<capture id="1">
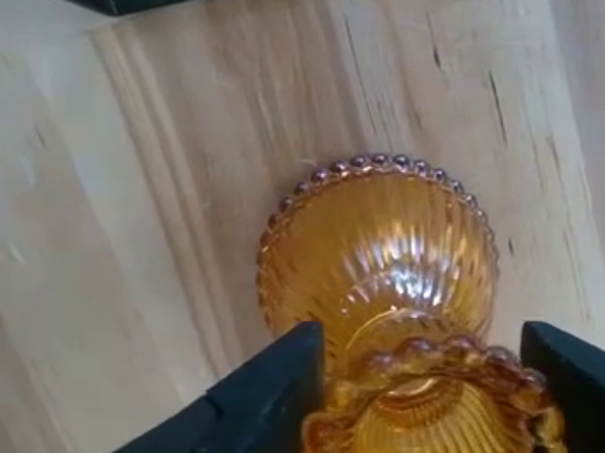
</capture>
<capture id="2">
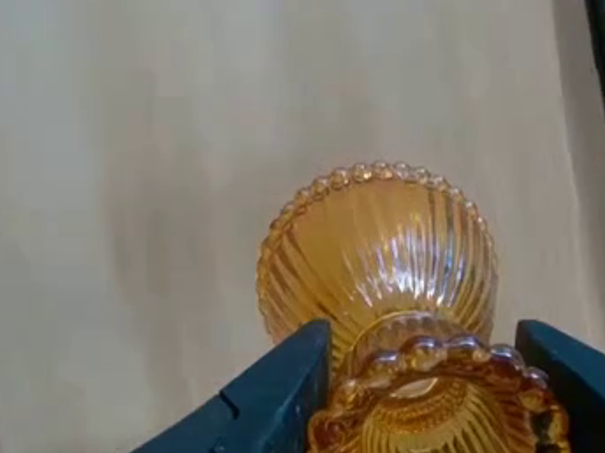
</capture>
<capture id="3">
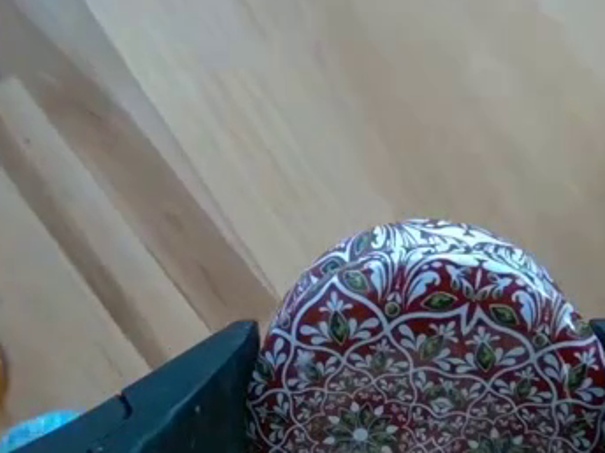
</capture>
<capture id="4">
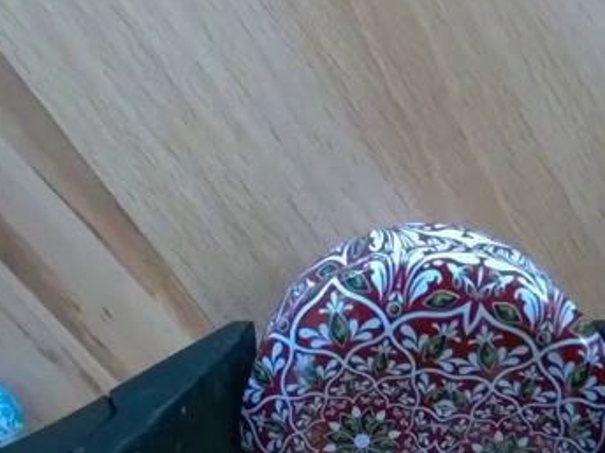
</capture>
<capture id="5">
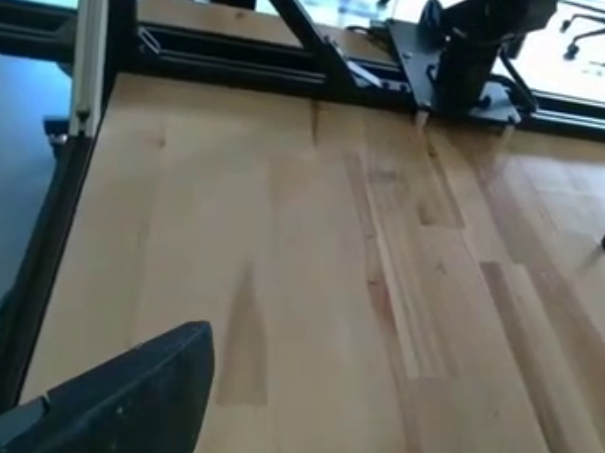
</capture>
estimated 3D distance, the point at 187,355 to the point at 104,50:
491mm
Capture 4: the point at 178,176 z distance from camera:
125mm
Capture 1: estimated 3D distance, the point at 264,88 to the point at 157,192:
39mm
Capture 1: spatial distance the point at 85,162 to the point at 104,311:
41mm
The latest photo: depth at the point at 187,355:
95mm
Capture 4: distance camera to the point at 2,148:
288mm
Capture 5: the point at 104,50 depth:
528mm
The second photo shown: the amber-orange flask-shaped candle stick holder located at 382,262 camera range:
121mm
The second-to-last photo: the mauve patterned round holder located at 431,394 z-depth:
78mm
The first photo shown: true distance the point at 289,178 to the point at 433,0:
59mm
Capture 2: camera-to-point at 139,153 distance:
174mm
